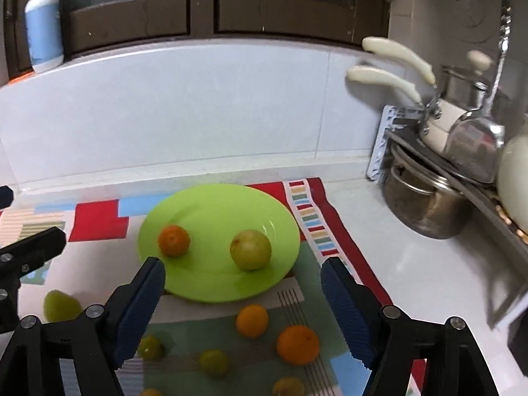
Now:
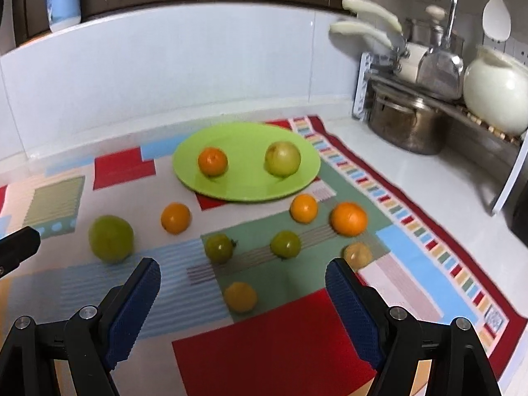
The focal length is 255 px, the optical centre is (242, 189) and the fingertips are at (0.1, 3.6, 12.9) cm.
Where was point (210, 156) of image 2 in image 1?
[170, 236]
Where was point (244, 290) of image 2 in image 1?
out of view
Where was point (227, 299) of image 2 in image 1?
out of view
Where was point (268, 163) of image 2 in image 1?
[232, 254]
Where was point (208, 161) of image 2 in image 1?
[167, 241]
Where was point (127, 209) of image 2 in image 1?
[91, 272]
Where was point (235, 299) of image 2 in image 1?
out of view
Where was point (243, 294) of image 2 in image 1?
out of view
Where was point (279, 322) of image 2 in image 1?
out of view
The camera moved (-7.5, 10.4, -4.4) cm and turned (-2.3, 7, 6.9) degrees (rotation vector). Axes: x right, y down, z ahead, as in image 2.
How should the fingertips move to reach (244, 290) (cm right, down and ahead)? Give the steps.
Same point in image 1: out of view, so can't triangulate
Estimated depth ≈ 19.7 cm
Right of the camera ≈ 0.1 cm
Down from the camera ≈ 8.3 cm
Offset = (right, down, depth) - fingertips = (0.1, 8.3, 19.7) - (0.1, 3.6, 12.9) = (0.0, 4.7, 6.8) cm
Between the fingers? no
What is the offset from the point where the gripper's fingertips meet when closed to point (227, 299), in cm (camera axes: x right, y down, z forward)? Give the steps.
Same point in image 1: out of view, so can't triangulate
Estimated depth ≈ 19.7 cm
Right of the camera ≈ -1.3 cm
Down from the camera ≈ 9.1 cm
Offset = (right, down, depth) - fingertips = (-1.3, 9.1, 19.7) - (0.1, 3.6, 12.9) = (-1.4, 5.5, 6.8) cm
Between the fingers? no
